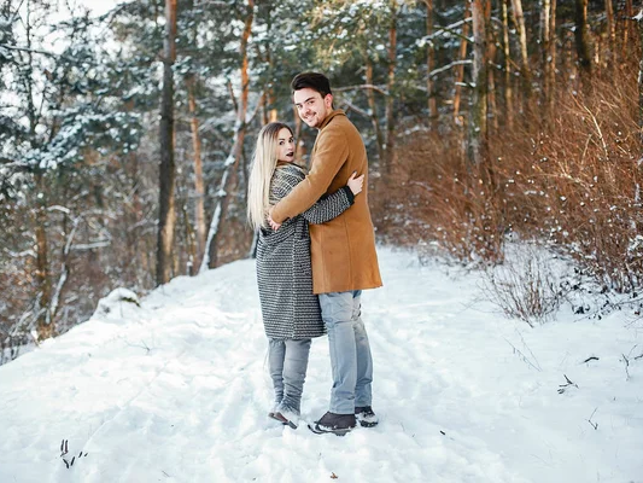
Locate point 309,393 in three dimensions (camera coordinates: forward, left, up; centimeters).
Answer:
(342, 8, -106)

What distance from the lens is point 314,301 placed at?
9.37 ft

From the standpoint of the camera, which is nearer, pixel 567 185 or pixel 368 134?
pixel 567 185

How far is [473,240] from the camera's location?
6.58 m

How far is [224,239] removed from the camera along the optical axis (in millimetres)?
26062

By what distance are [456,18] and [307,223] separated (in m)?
15.4

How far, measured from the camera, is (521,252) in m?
5.12

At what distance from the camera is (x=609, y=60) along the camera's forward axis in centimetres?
715

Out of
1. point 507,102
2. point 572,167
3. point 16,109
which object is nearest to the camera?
point 572,167

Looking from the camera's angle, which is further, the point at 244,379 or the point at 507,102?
the point at 507,102

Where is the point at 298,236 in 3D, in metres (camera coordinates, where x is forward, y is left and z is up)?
(2.84, 0.13, 0.03)

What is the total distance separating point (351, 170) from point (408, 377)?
168 centimetres

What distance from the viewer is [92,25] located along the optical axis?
9399mm

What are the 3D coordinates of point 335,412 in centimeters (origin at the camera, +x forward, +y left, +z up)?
(275, -8, -96)

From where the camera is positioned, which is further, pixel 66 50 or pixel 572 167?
pixel 66 50

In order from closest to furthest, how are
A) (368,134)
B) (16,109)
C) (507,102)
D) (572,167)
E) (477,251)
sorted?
(572,167), (477,251), (16,109), (507,102), (368,134)

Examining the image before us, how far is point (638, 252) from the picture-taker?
3.49m

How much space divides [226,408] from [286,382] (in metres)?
0.58

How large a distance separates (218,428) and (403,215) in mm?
8235

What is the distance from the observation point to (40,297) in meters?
12.5

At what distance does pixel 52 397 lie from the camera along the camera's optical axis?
3501mm

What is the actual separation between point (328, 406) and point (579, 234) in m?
2.69

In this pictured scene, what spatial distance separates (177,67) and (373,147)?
11.0 metres
